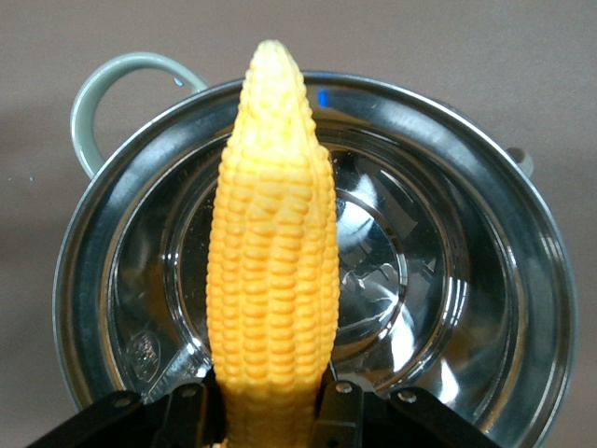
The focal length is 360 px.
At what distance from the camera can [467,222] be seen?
0.18 m

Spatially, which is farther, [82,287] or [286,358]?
[82,287]

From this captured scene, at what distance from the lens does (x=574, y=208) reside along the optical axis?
27.2cm

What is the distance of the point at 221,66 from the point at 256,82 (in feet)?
0.62

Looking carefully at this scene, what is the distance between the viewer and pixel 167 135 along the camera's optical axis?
155mm

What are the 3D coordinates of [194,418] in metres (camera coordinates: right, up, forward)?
(-0.028, -0.052, 0.096)

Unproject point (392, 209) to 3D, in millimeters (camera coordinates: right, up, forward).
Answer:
(58, 10, 230)

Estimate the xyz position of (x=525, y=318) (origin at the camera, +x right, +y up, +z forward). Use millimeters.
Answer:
(104, -43, 165)

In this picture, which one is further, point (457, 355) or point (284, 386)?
point (457, 355)

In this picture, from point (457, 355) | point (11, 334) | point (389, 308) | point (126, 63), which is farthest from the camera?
point (11, 334)

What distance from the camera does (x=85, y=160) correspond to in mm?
166

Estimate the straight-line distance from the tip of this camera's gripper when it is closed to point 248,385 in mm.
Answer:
49

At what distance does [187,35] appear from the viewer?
10.71 inches

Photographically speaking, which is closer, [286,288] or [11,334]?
[286,288]

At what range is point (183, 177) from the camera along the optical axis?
0.580ft

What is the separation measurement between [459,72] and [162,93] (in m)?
0.23

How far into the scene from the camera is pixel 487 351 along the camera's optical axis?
0.18m

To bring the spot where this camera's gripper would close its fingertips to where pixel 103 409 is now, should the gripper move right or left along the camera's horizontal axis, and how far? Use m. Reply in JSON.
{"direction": "left", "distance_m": 0.047}

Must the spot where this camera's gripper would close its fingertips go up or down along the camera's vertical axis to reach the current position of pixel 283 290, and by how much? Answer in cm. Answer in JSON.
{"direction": "up", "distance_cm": 4.0}

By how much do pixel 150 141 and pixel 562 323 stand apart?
0.631 ft

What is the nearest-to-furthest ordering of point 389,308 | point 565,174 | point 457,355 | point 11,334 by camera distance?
point 457,355 < point 389,308 < point 565,174 < point 11,334

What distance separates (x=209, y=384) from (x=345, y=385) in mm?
47

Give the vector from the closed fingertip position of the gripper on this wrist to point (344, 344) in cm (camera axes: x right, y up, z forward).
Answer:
(4.0, -1.9, 7.4)

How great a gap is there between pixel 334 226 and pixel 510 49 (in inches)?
9.13

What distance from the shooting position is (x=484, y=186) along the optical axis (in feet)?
0.50

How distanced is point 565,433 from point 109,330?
0.37 meters

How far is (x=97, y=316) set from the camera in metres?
0.17
